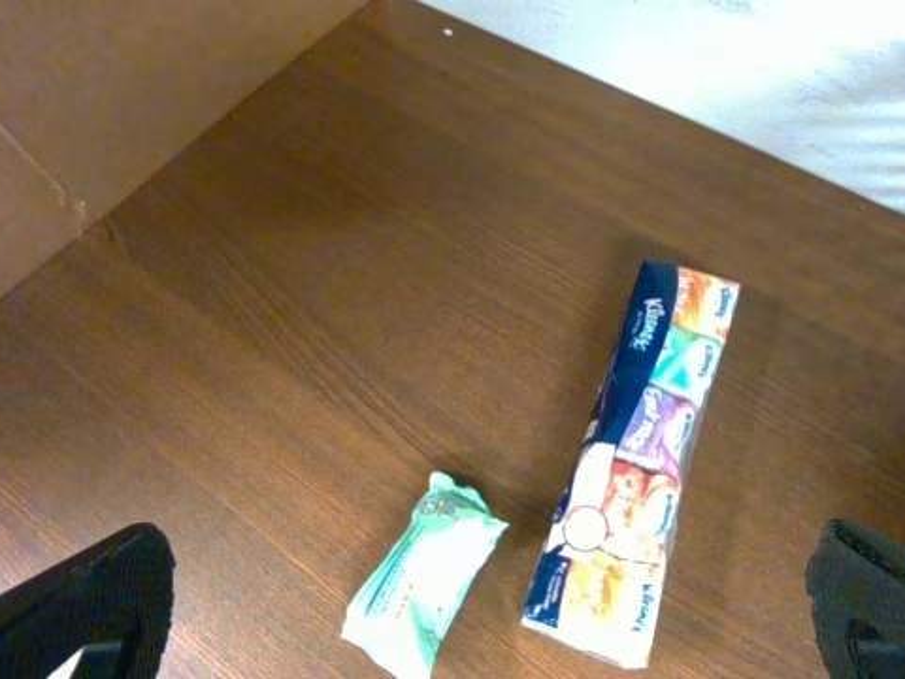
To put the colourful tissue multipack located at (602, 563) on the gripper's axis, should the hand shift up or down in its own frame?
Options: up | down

down

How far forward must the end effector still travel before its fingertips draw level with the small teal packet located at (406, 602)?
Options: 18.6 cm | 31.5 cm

18.6 cm

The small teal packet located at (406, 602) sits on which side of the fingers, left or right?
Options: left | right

left

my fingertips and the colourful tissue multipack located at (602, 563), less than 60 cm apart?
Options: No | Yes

Yes

